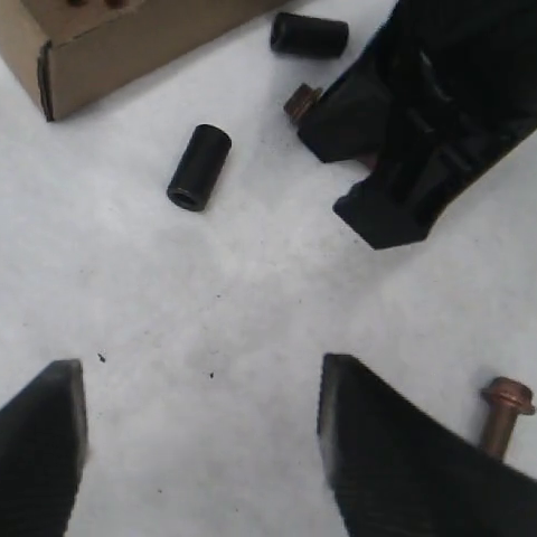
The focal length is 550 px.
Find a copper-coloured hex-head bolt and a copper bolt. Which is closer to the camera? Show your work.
Copper-coloured hex-head bolt: at (305, 97), depth ≈ 23.3 cm
Copper bolt: at (507, 396), depth ≈ 21.2 cm
Comparison: 21.2 < 23.3
Closer: copper bolt
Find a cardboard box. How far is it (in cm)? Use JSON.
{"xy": [69, 55], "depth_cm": 19.6}
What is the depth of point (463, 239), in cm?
23.3
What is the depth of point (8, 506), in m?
0.08
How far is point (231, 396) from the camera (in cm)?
20.6
